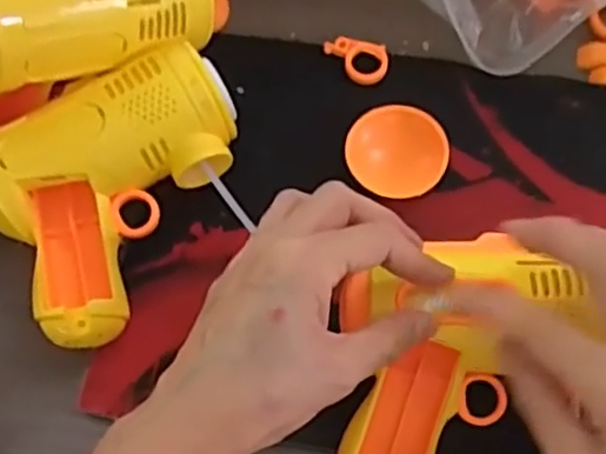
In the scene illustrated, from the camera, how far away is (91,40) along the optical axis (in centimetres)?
37.3

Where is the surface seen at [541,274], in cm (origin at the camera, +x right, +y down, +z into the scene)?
(10.7, 2.1, 32.2)

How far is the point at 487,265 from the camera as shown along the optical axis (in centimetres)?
32.9

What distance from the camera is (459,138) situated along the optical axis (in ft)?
1.372

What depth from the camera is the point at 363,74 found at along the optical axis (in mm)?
434

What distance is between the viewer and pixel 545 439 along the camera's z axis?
0.890 ft

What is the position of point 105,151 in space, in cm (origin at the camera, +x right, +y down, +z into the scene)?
(-9.5, -3.6, 37.1)

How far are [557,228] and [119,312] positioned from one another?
211 millimetres

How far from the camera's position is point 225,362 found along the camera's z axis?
0.263m

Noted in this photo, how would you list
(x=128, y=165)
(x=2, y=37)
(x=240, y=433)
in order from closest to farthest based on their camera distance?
(x=240, y=433), (x=2, y=37), (x=128, y=165)

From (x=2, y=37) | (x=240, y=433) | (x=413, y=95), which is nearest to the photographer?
(x=240, y=433)

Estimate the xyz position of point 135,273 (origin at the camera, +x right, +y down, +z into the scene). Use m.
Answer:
(-0.087, 0.025, 0.394)

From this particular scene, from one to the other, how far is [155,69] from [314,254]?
0.155 meters

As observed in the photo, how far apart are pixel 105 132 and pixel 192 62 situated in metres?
0.055

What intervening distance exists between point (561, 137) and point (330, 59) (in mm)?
140

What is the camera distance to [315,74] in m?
0.439

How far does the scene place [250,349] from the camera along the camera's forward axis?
0.863 ft

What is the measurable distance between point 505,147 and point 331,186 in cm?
14.5

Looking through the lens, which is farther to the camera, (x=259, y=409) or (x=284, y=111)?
(x=284, y=111)

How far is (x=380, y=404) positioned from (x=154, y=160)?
6.46 inches

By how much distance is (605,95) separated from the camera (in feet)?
1.351

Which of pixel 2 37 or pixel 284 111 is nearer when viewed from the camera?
pixel 2 37
